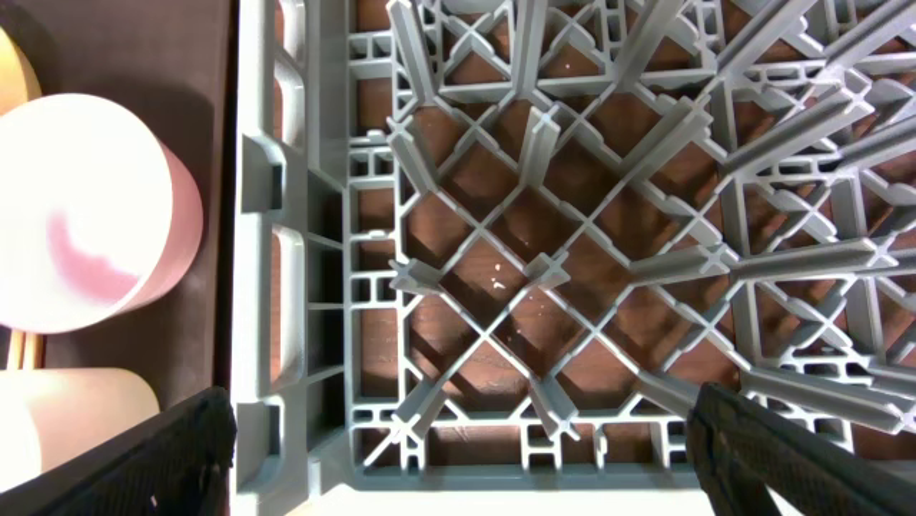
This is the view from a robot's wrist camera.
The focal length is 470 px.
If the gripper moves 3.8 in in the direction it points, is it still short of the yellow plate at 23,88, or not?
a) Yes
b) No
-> a
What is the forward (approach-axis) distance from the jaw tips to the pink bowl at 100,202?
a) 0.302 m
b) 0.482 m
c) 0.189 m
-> c
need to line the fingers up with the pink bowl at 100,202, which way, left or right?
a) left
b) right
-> a
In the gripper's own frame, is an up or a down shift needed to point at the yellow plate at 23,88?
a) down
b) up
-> b
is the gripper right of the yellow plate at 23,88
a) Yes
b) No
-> a
